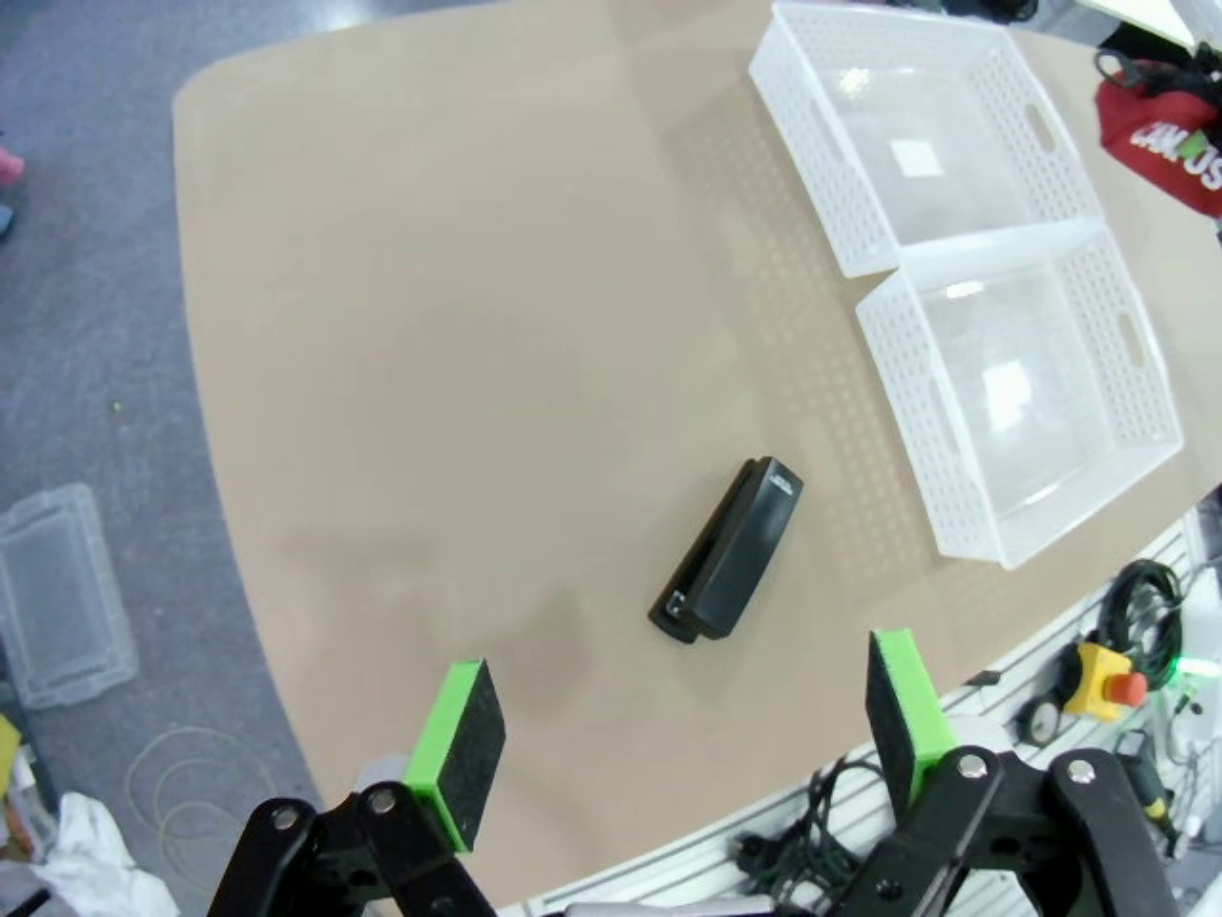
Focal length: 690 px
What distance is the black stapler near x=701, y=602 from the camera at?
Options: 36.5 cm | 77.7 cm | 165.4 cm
36.5 cm
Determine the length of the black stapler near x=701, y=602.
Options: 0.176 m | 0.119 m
0.119 m
